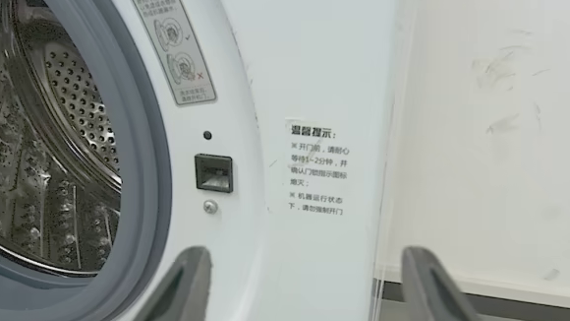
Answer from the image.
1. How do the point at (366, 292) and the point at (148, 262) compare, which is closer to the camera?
the point at (366, 292)
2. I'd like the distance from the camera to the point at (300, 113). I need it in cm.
24.4 centimetres
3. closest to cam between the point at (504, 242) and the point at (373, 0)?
the point at (373, 0)
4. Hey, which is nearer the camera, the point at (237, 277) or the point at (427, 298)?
the point at (427, 298)
